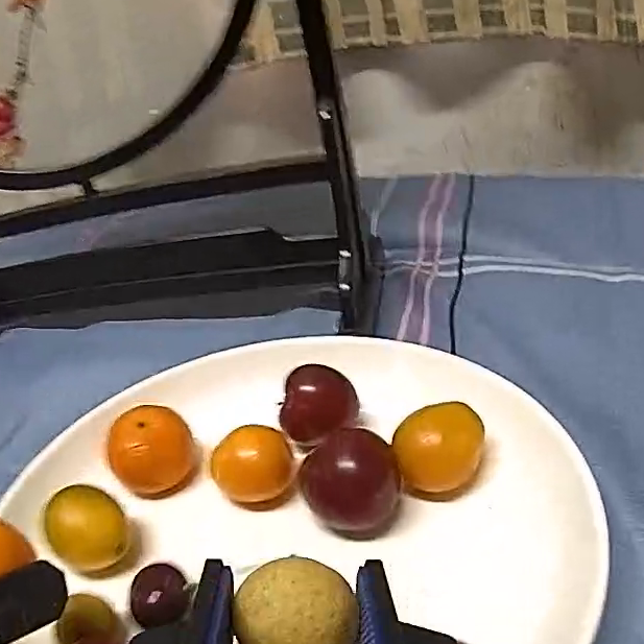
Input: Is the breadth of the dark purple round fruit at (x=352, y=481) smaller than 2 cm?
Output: Nope
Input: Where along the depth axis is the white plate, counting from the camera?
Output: Somewhere near 23.5 cm.
